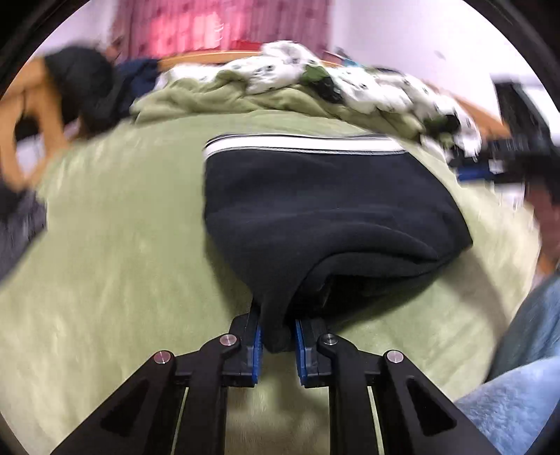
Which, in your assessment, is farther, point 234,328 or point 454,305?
point 454,305

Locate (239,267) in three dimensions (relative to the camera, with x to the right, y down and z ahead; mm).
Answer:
(-24, 16, 140)

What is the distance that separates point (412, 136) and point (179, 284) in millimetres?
965

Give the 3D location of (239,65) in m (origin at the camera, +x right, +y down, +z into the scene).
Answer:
(-0.125, -0.607, 0.541)

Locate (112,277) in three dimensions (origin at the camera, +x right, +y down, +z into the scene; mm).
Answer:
(-167, 35, 171)

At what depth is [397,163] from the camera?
25.5 cm

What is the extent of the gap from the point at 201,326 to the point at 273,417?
0.09 metres

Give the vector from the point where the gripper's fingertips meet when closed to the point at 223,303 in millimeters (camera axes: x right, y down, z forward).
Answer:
(-43, 15, 39)

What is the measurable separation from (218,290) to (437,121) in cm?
97.7

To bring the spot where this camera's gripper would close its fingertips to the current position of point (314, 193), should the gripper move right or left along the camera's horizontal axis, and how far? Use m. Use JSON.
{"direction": "right", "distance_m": 0.035}

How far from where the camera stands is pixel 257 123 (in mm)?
550

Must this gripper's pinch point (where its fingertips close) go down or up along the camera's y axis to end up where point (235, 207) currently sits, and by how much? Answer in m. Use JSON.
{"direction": "up", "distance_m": 0.064}

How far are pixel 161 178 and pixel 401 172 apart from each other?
36.3 cm

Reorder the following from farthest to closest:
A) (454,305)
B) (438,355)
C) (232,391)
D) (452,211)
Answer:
(452,211)
(454,305)
(438,355)
(232,391)

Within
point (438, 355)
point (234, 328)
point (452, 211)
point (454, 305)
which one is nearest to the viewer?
point (234, 328)

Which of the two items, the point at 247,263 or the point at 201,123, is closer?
the point at 247,263

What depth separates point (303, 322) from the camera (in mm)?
95

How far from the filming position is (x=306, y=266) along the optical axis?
0.11 m

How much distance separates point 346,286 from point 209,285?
0.11m

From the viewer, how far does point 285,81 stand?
0.61 meters

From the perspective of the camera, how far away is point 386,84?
22.67 inches

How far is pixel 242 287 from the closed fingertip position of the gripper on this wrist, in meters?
0.06

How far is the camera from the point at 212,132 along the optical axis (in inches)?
18.68

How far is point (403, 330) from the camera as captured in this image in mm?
162

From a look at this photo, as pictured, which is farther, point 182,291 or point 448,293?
point 448,293

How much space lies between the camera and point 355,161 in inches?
9.17

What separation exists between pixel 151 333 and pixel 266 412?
106 mm
